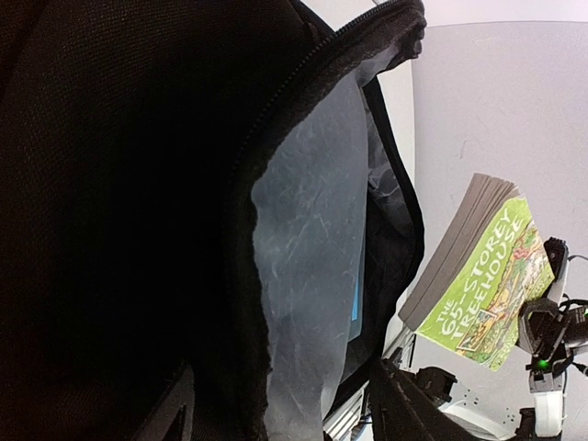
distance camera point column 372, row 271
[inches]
15
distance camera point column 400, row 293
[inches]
13
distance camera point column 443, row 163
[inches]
26
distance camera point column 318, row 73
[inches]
3
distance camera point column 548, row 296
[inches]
11
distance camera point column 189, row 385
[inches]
3
